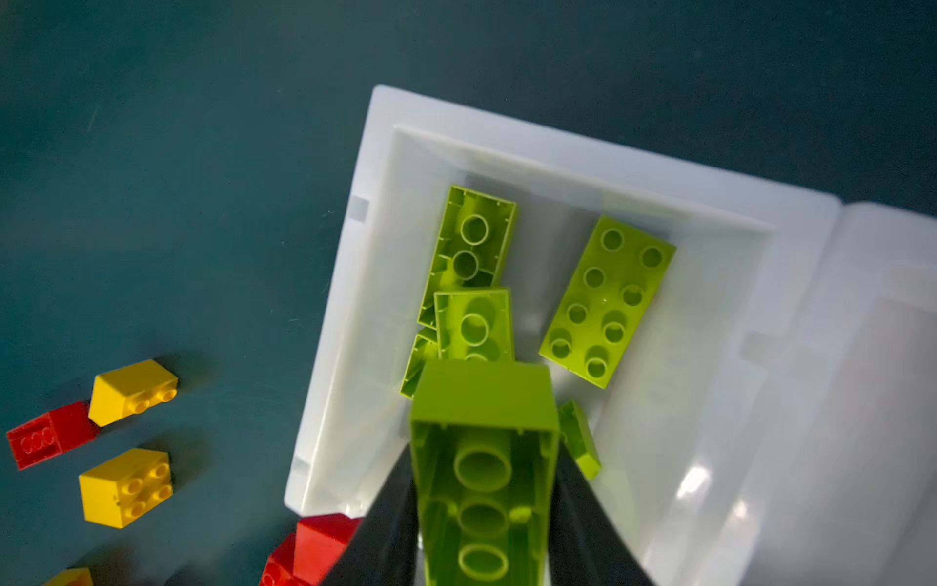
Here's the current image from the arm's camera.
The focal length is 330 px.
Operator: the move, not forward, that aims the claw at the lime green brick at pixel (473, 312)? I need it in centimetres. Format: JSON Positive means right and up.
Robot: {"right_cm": 0.3, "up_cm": 1.5}
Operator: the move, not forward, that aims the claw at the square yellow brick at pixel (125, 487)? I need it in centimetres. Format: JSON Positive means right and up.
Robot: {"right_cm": -23.1, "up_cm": -13.5}
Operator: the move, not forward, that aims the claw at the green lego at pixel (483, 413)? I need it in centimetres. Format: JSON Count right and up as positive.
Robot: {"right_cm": 0.4, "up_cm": 2.9}
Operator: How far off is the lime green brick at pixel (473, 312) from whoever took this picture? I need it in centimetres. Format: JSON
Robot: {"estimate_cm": 13.0}
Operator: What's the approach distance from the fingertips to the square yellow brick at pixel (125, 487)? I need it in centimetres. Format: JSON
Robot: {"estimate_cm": 7.7}
